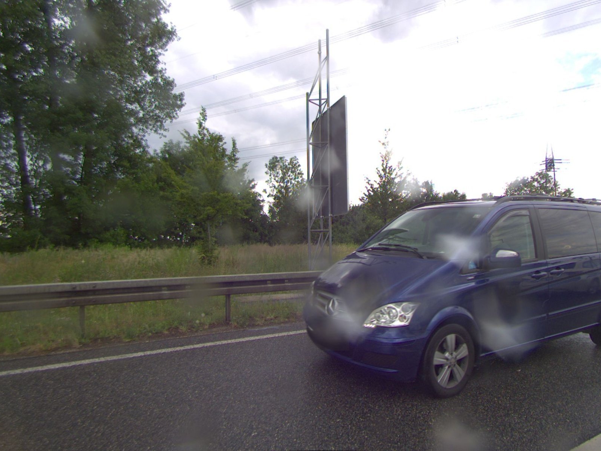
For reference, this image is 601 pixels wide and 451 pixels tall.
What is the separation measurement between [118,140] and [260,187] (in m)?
14.4

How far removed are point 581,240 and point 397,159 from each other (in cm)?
1464

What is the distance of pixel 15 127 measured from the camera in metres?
27.5

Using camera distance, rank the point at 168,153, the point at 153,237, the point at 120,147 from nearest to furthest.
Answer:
1. the point at 120,147
2. the point at 153,237
3. the point at 168,153

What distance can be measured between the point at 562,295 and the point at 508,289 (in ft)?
3.11

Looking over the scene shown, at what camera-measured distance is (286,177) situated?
38850mm

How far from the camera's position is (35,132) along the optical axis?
82.9 feet

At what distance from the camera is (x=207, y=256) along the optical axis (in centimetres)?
1483

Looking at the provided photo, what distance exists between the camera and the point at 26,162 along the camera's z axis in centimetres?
2467

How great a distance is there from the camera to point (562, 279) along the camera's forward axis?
13.6 ft

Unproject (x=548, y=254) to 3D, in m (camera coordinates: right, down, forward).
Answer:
(2.79, 0.31, 3.99)

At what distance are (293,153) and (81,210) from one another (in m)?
21.3

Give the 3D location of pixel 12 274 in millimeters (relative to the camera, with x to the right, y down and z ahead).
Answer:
(-7346, 1202, 9989)

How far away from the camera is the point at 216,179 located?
557 inches

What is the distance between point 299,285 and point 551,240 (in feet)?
12.9

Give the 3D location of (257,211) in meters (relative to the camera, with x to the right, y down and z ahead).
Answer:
(-4.42, -1.39, 39.00)

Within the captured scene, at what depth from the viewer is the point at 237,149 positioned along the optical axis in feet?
49.0

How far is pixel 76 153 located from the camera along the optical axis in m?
25.1

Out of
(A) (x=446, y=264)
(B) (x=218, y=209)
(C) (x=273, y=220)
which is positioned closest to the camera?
(A) (x=446, y=264)

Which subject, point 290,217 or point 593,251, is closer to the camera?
point 593,251

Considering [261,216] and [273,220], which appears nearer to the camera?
[273,220]

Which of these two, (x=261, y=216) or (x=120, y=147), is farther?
(x=261, y=216)

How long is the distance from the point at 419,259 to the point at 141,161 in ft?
90.7
